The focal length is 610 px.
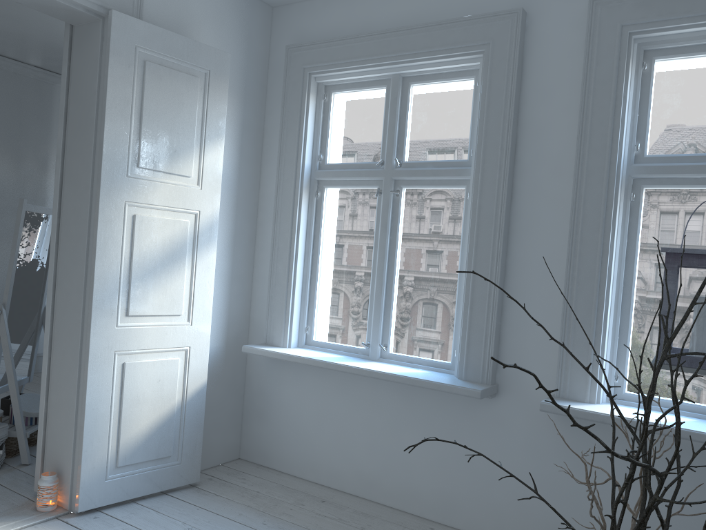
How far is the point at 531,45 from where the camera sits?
9.53 ft

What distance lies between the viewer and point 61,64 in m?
5.38

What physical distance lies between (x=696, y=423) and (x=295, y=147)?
245cm

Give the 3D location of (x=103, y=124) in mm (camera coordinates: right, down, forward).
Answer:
(-1144, -696, 2806)

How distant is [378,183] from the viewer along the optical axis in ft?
11.2

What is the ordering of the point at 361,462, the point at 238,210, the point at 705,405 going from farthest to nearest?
the point at 238,210 > the point at 361,462 > the point at 705,405

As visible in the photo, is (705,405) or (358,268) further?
(358,268)

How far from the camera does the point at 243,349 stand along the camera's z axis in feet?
11.6

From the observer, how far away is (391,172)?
3331 mm

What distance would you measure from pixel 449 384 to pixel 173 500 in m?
1.53

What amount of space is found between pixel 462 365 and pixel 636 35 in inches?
65.3

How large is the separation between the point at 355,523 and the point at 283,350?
100 centimetres

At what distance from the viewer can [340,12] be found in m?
3.50

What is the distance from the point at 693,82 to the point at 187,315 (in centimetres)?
261

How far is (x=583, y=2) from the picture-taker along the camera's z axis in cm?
278

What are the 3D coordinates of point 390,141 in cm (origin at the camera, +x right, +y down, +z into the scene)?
(21, -73, 334)

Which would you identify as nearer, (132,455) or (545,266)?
(545,266)

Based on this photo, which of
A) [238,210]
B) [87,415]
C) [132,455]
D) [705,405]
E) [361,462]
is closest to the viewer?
[705,405]

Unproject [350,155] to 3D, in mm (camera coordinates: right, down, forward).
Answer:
(-14, -698, 3541)

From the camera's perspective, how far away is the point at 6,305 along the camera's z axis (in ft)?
11.3

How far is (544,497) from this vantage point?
2.82 meters

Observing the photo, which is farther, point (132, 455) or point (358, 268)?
point (358, 268)

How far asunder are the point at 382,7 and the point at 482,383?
6.82 ft
